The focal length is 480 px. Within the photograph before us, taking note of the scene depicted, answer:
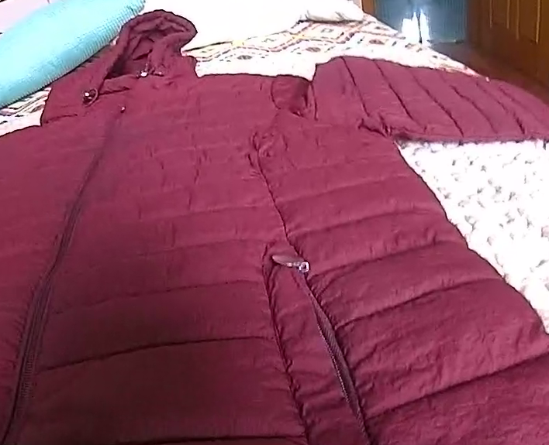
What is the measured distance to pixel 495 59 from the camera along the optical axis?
2699 millimetres

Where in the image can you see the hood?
[153,35]

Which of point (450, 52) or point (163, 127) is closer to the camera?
point (163, 127)

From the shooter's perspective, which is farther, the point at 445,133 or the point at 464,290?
the point at 445,133

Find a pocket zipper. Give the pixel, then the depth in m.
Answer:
(332, 344), 0.195 m

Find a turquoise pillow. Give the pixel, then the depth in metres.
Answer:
[45, 50], 0.807 metres

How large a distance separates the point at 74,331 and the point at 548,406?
0.688ft

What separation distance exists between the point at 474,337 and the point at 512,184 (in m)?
0.148

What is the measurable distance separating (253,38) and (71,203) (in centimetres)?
64.7

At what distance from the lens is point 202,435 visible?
157 mm

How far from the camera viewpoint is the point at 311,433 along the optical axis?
0.160 metres

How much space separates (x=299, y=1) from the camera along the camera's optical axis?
3.070ft

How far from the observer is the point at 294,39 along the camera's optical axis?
2.618ft

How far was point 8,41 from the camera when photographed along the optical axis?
789 millimetres

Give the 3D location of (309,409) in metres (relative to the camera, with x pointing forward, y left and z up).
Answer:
(0.169, -0.014, -0.069)

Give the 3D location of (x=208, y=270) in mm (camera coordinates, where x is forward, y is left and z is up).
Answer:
(236, 33, -24)

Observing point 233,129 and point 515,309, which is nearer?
point 515,309

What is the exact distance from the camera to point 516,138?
0.358m

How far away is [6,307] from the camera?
22.9cm

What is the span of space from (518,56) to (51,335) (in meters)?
2.930
